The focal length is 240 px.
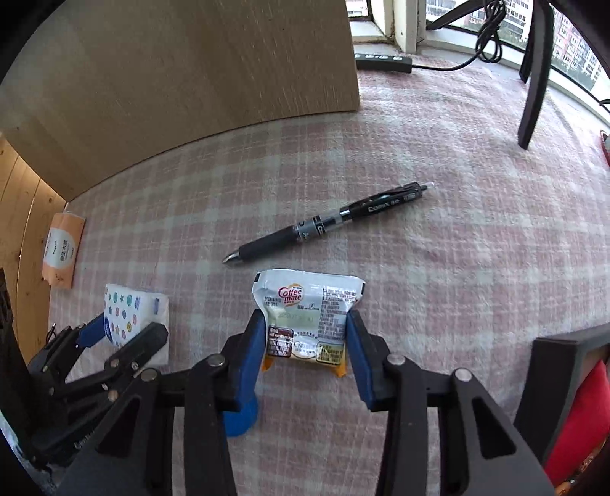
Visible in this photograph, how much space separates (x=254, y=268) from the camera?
0.153 meters

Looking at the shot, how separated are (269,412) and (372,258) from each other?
0.121 metres

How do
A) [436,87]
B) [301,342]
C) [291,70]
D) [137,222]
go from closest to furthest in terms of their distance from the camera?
1. [301,342]
2. [291,70]
3. [436,87]
4. [137,222]

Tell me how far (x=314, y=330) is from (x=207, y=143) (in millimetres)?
193

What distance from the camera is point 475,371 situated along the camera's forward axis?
10.6cm

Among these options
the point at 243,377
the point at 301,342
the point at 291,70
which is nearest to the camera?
the point at 243,377

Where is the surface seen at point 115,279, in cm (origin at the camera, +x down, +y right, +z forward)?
(2.6, -20.2, 18.9)

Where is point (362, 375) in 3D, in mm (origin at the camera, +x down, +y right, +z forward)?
(45, 21, 78)

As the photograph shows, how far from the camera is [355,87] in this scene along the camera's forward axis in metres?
0.143

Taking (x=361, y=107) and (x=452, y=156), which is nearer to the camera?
(x=452, y=156)

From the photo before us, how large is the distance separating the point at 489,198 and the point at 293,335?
160 mm

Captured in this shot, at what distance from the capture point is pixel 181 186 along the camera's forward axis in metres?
0.189

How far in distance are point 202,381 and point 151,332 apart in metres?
0.114

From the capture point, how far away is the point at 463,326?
11.5 centimetres

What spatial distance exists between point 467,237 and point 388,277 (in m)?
0.062

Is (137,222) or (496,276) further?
(137,222)

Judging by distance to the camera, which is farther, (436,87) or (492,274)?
(436,87)

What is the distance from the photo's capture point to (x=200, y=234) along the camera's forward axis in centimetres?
17.0

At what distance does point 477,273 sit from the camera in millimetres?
119

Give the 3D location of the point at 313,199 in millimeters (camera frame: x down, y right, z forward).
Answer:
(-37, 5, 155)

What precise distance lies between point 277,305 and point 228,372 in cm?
5.0

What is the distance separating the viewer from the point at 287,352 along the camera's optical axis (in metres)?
0.111

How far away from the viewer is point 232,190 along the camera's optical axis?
17.2cm
